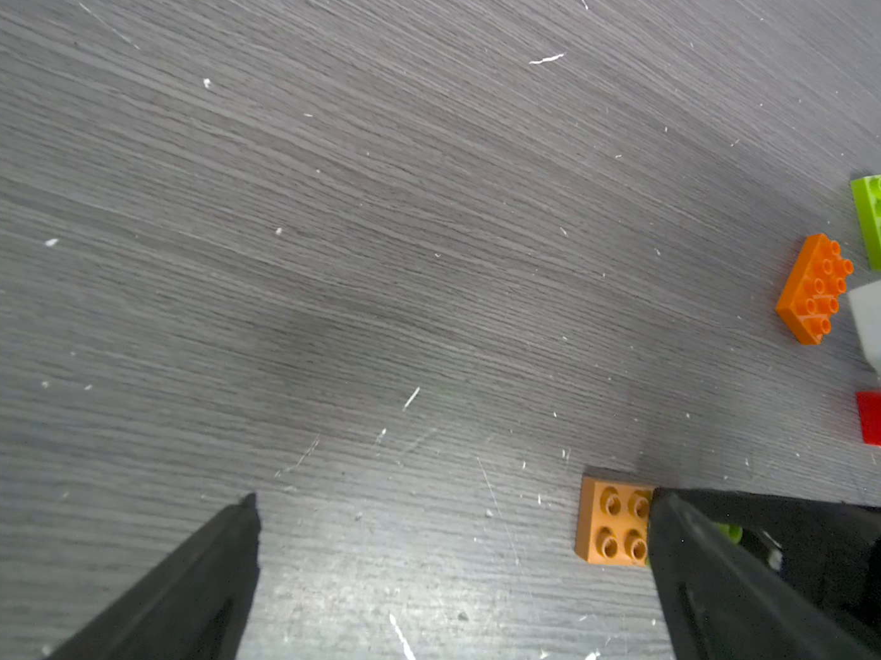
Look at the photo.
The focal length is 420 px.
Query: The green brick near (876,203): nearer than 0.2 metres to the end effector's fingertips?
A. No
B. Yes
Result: A
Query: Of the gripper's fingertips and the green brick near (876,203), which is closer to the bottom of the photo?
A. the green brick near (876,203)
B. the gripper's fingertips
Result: B
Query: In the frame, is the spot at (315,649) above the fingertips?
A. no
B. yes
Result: A
